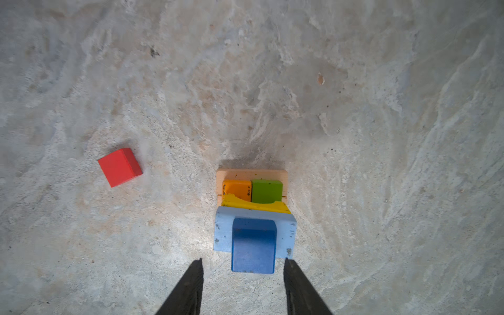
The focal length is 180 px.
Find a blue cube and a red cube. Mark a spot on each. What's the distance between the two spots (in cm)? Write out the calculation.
Blue cube: at (254, 232), depth ≈ 11.3 cm
Red cube: at (119, 165), depth ≈ 18.5 cm
Offset across the image ≈ 14.2 cm
Depth offset = 18.5 - 11.3 = 7.2 cm
Distance = √(offset across the image² + depth offset²) = √(14.2² + 7.2²) = 15.9 cm
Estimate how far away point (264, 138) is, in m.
0.195
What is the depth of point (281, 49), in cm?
18.2
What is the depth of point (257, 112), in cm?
19.1
